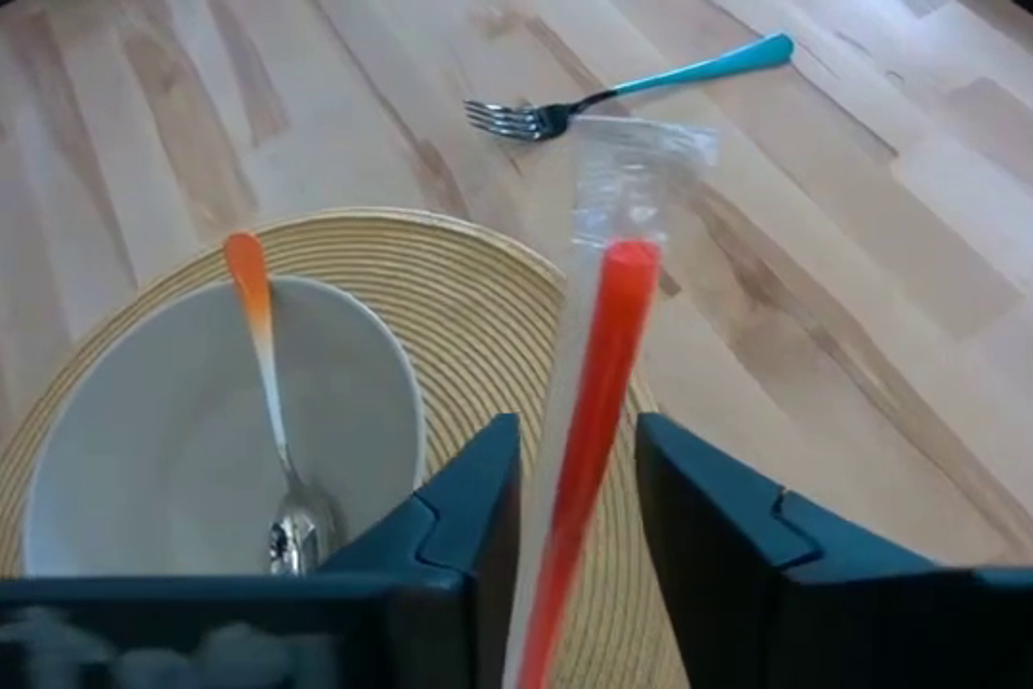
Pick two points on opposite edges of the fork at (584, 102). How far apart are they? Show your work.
True span ≈ 19.3 cm
Edges: (475, 126), (789, 59)
Span in pixels = √((789 − 475)² + (126 − 59)²) = 321 px
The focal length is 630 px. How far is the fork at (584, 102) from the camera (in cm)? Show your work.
Depth = focal length × true span ÷ span in pixels = 630 × 19.3 ÷ 321 = 37.9 cm
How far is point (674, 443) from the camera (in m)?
0.09
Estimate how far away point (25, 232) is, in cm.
40.3
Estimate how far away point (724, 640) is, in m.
0.07
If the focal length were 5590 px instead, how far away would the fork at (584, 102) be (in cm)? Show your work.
Depth = focal length × true span ÷ span in pixels = 5590 × 19.3 ÷ 321 = 336.1 cm
